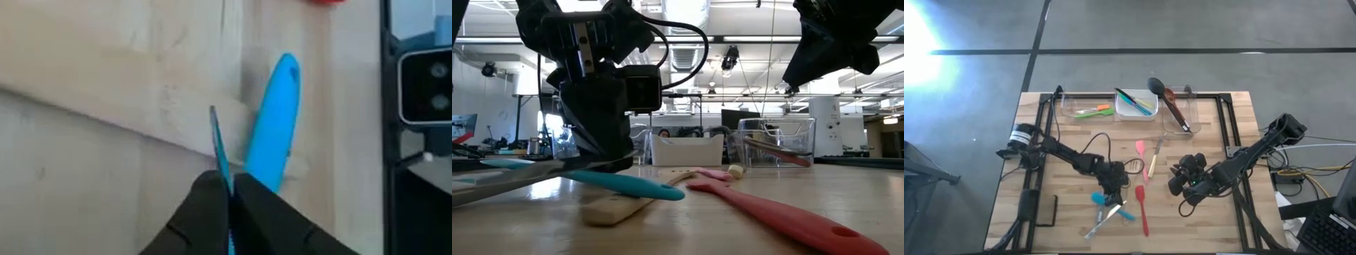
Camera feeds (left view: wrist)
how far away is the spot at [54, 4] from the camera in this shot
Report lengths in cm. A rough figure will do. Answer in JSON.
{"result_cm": 10}
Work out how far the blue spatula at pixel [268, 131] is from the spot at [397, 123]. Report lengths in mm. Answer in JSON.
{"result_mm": 139}
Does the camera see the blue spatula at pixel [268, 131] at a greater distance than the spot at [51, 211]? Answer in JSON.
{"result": true}
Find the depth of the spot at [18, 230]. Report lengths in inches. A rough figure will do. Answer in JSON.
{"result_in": 4}
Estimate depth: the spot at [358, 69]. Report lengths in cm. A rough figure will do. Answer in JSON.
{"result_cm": 24}
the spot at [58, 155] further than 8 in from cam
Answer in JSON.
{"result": false}
